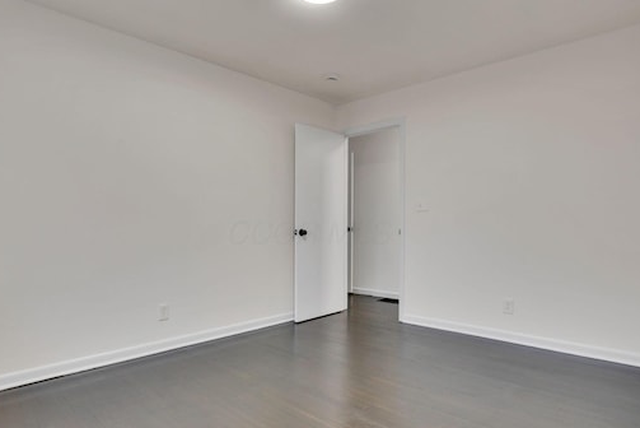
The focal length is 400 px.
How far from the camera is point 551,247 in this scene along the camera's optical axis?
3.31 metres

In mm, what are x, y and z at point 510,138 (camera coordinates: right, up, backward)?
(1657, 652, -3569)

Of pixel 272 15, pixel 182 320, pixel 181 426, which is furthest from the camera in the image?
pixel 182 320

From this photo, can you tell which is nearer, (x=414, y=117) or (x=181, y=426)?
(x=181, y=426)

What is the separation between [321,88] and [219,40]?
1401 mm

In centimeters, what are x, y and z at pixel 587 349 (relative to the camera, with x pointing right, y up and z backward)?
(206, -105, -311)

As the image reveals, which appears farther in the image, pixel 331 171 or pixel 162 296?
pixel 331 171

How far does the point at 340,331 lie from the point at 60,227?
8.24 feet

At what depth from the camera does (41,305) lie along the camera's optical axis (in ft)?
8.48

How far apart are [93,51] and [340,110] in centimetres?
274

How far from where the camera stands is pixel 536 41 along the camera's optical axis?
324 centimetres

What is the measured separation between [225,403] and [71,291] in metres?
1.38

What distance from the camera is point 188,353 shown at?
10.4 feet

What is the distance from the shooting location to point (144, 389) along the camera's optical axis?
8.11 ft

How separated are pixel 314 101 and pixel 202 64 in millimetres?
1459

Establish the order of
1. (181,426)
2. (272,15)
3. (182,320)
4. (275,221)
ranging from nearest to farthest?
1. (181,426)
2. (272,15)
3. (182,320)
4. (275,221)

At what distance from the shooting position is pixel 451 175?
3.93 meters

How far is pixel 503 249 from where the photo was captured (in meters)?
3.58

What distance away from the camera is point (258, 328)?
391cm

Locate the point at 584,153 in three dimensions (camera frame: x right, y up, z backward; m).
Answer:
(2.04, 0.46, -3.18)

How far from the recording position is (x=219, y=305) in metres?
3.63

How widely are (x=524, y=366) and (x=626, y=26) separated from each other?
8.42ft

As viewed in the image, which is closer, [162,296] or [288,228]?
[162,296]
